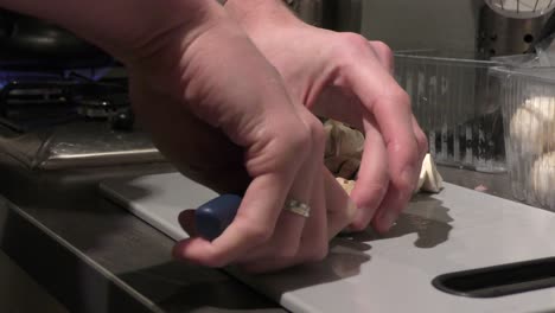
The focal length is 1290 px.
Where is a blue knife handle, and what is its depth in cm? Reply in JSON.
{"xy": [216, 216], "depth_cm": 75.5}
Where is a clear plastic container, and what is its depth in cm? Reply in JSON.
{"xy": [455, 107], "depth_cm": 122.2}
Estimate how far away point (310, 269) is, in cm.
80.5
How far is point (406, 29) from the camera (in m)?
1.394
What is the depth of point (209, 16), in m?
0.765
